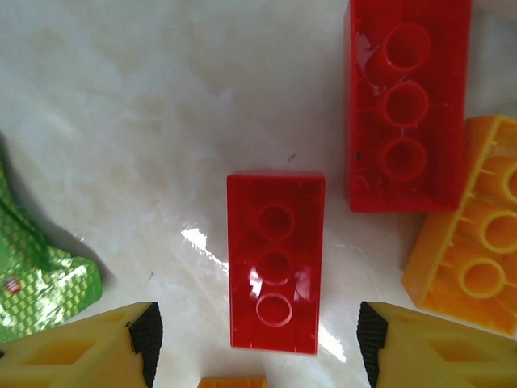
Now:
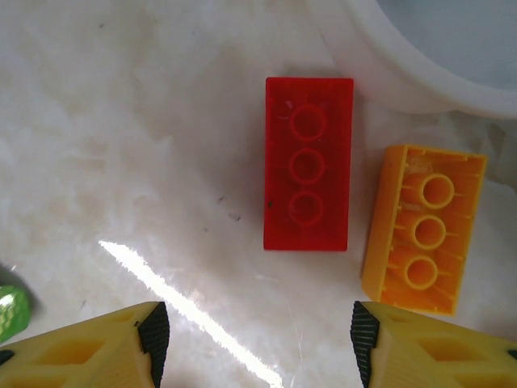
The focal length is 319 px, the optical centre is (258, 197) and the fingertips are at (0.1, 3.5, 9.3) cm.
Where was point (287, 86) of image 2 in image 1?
[377, 1]
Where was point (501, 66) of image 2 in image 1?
out of view
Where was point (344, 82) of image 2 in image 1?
out of view
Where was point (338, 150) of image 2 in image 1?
[448, 81]
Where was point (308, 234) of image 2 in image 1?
[403, 192]
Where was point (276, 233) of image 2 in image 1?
[365, 191]
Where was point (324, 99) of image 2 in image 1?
[429, 12]
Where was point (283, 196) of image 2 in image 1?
[371, 147]
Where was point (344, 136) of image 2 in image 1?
[457, 61]
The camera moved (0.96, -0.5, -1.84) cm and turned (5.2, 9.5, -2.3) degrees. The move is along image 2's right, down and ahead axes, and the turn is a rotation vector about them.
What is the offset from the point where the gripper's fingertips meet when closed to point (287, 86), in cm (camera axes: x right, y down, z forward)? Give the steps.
Same point in image 1: (377, 1)
Lens distortion: small
Without the rotation = (377, 1) rotated by (-5.2, -9.5, 2.3) degrees = (322, 50)
Shift in y = 50 - 86 = -36 px
Pixels from centre = 50 - 197 = -147 px
Depth = (focal length * move down - pixels from centre * move ahead) / shift = (319 * (-0.5) - (-147) * (-1.84)) / (-36) = (-159.5 - 270.48) / (-36) = -429.98 / (-36) = 11.9 cm
Right of the camera = (x - centre x) * depth / focal length = (287 - 258) * 11.9 / 319 = 1.1 cm
Down from the camera = (y - centre y) * depth / focal length = (86 - 197) * 11.9 / 319 = -4.1 cm
From the fingertips = (right, down, depth) - fingertips = (1.1, -4.1, 11.9) - (0.1, 3.5, 9.3) = (1.0, -7.6, 2.6) cm
Between the fingers? no
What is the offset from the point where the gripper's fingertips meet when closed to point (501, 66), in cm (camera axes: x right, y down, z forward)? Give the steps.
Same point in image 1: out of view, so can't triangulate
Depth ~ 13.2 cm
Right of the camera ~ 10.2 cm
Down from the camera ~ -5.5 cm
From the fingertips = (right, down, depth) - fingertips = (10.2, -5.5, 13.2) - (0.1, 3.5, 9.3) = (10.1, -9.0, 3.9) cm
Between the fingers? no
